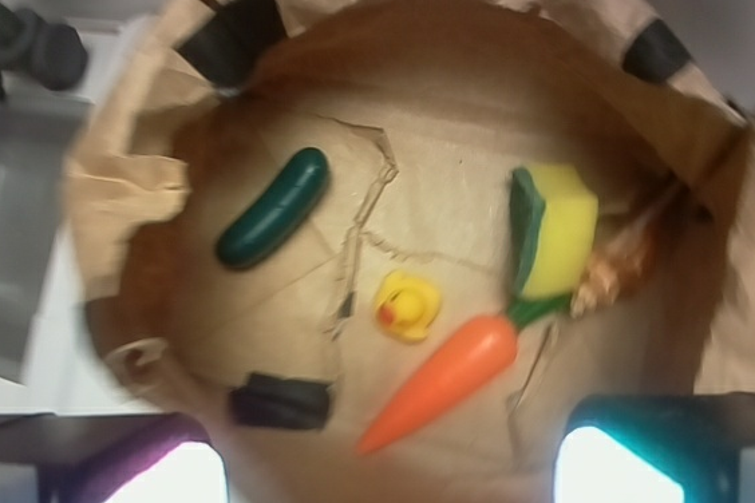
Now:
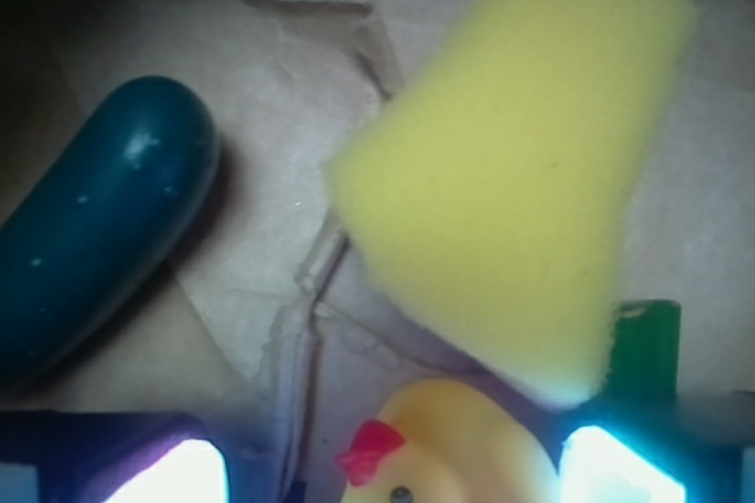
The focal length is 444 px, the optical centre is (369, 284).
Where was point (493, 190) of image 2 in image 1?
[421, 189]
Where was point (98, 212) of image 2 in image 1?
[299, 191]
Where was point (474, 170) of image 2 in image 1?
[415, 183]
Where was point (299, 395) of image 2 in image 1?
[354, 259]
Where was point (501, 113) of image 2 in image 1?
[425, 164]
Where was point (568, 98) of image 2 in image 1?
[447, 159]
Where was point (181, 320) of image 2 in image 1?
[311, 233]
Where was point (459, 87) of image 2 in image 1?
[411, 155]
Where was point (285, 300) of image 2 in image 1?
[350, 226]
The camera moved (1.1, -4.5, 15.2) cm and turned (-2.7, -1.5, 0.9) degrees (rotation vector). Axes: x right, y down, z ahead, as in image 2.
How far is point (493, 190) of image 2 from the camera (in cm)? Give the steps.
Same point in image 1: (421, 189)
Lens distortion: small
Corrected for the turn = (421, 189) rotated by (2.7, 1.5, -0.9) degrees = (432, 166)
Shift in x = 432 - 493 = -61 px
Pixels from centre = 432 - 369 = 63 px
Depth = (focal length * move right - pixels from centre * move ahead) / shift = (444 * 1.1 - 63 * 15.2) / (-61) = (488.4 - 957.6) / (-61) = -469.2 / (-61) = 7.7 cm
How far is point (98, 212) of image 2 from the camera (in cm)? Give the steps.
Same point in image 1: (299, 191)
Lens distortion: too large to triangulate
Depth ≈ 6.4 cm
